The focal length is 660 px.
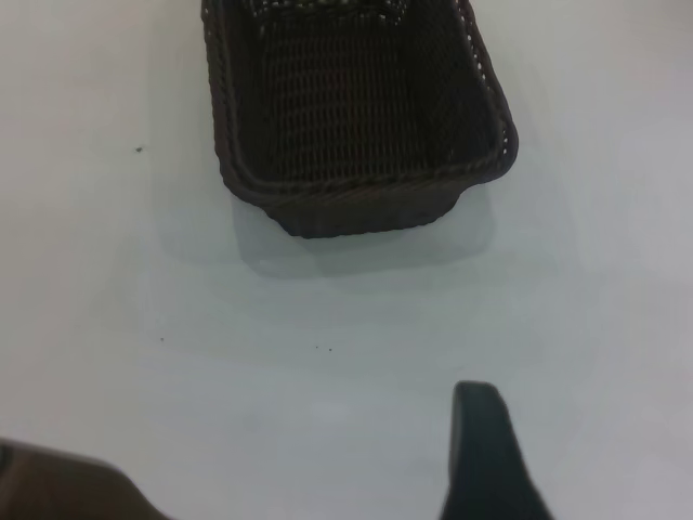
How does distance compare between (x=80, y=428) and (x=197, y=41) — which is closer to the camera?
(x=80, y=428)

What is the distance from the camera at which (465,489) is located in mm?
89

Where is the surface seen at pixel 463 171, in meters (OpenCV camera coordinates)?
(0.077, -0.058, 0.410)

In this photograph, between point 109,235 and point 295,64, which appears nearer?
point 109,235

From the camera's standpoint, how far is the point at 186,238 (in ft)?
1.631

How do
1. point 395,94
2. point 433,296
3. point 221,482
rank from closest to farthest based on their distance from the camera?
point 221,482, point 433,296, point 395,94

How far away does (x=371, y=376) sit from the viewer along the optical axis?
1.472 ft

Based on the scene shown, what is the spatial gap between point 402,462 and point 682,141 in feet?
1.236

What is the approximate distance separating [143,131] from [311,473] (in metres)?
0.311

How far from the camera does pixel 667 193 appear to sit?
542 millimetres

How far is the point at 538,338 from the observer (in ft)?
1.540

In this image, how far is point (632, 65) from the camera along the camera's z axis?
2.027 ft

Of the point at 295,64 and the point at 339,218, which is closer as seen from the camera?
the point at 339,218

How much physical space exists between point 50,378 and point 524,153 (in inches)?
15.86

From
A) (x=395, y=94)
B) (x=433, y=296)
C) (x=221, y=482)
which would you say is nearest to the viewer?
(x=221, y=482)

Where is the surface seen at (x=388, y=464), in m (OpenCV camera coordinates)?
(0.030, 0.126, 0.420)

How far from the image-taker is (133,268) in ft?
1.581

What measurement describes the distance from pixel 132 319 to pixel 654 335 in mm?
370

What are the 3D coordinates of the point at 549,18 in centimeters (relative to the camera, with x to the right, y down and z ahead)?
(20.3, -24.0, 64.5)

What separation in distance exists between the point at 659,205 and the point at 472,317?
7.63 inches

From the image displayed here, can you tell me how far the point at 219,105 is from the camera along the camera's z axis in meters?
0.428

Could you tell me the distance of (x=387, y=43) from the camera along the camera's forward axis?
1.988 ft

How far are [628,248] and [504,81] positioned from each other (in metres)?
0.190
